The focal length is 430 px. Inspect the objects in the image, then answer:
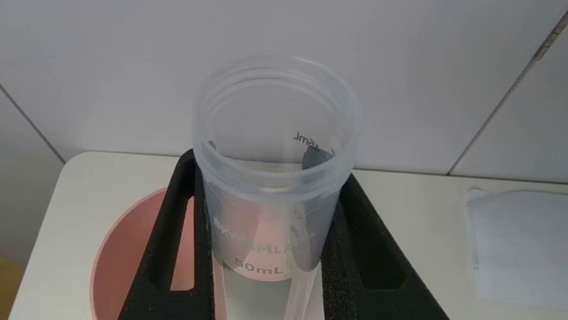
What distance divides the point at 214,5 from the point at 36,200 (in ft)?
1.506

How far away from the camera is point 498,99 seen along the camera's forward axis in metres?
0.331

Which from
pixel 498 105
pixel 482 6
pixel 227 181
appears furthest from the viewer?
pixel 498 105

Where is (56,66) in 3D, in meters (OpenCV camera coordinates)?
(-0.176, -0.073, 0.310)

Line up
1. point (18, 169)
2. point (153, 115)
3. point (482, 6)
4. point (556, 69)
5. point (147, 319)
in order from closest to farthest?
point (147, 319) < point (482, 6) < point (556, 69) < point (153, 115) < point (18, 169)

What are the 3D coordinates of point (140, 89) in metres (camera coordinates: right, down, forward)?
(-0.117, -0.057, 0.333)

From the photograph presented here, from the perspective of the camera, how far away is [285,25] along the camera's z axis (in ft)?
0.901

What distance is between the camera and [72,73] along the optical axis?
12.49 inches

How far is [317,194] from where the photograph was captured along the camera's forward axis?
9.3cm

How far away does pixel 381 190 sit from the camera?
0.417 m

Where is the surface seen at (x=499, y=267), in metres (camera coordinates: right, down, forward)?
(0.177, 0.090, 0.377)

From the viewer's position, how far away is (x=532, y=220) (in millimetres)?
398

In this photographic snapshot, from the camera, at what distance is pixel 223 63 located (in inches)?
12.01

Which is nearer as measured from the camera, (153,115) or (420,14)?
(420,14)

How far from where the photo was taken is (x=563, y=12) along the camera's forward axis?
0.868 ft

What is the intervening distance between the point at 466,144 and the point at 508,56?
0.104 metres

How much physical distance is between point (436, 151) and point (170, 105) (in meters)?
0.235

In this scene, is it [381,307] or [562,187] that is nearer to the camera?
[381,307]

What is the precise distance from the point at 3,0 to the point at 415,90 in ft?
0.949

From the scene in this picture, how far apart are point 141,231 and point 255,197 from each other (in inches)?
10.69

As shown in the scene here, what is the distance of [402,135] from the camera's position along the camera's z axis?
37.6cm

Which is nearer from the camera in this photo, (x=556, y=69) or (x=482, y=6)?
(x=482, y=6)
